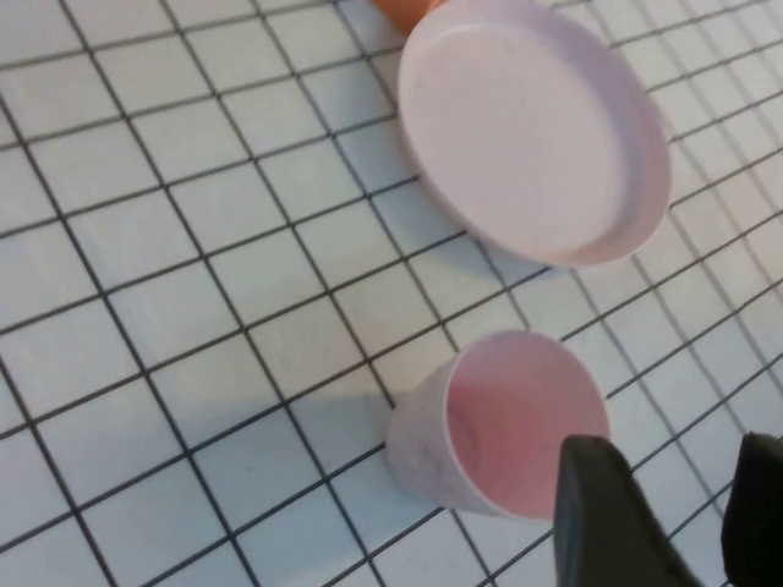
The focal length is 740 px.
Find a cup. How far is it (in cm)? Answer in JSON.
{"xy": [474, 439], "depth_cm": 36.5}
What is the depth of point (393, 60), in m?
0.443
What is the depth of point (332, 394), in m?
0.355
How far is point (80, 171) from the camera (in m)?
0.346
